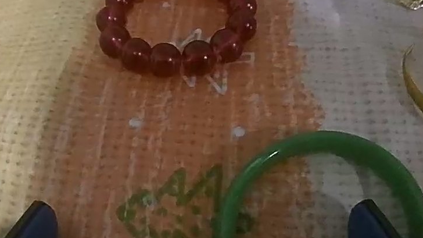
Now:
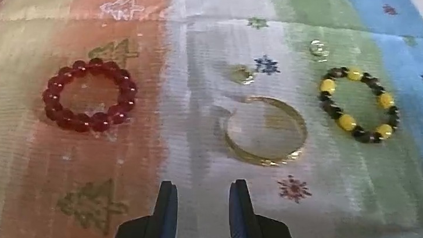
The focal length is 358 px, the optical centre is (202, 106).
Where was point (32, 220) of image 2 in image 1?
out of view
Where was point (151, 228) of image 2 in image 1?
on the gripper
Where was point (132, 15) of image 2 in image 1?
out of view
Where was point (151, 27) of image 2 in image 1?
out of view
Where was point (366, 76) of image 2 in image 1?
out of view
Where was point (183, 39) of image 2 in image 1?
out of view
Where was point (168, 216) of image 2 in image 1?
on the gripper
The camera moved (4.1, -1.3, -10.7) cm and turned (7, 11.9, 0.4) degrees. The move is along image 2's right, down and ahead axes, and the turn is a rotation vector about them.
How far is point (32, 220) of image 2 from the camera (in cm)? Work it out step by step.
Match in image 1: out of view, so can't triangulate
Depth by eye ≈ 19.4 cm
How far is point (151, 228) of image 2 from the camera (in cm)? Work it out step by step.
Match in image 1: it moves with the camera, so can't triangulate
Depth by eye ≈ 9.3 cm
